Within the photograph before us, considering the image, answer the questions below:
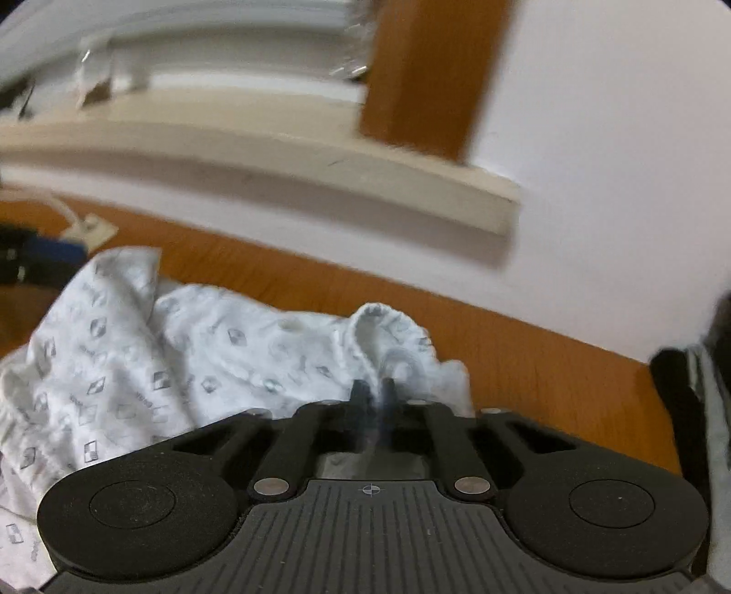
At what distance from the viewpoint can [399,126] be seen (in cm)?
20.0

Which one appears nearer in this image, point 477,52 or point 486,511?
point 486,511

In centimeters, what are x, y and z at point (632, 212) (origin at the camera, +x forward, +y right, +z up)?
(21.1, 20.9, 7.1)

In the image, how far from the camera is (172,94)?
25.6cm

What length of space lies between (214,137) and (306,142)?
0.067m

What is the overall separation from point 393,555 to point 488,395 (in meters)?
0.212

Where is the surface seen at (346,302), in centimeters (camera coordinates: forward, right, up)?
(26.5, -2.0, -0.1)

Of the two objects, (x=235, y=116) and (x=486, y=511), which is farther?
(x=235, y=116)

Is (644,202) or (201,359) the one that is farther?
(644,202)

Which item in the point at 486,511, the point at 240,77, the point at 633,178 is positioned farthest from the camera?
the point at 240,77

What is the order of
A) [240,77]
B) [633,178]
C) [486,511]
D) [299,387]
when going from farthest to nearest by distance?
[240,77]
[633,178]
[299,387]
[486,511]

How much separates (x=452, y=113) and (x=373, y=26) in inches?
4.13

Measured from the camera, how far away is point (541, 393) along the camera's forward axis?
0.245m

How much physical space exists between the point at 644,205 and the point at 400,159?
0.665 ft

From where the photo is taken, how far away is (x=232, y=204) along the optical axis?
27.5 centimetres

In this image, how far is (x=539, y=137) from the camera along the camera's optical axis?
7.81 inches

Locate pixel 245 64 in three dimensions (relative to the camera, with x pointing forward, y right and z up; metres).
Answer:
(0.270, -0.130, 0.240)

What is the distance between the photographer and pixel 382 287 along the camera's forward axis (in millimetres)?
287

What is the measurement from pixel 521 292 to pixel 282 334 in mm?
212

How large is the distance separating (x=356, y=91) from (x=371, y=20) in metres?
0.090

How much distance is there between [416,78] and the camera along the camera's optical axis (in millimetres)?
177

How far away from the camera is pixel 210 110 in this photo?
0.223m

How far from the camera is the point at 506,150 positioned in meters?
0.210
